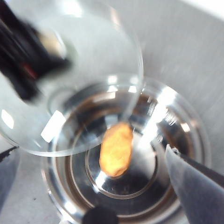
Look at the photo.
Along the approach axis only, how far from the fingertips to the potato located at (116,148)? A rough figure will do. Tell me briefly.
17 cm forward.
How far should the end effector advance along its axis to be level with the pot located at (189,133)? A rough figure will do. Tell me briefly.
I'd say 16 cm.
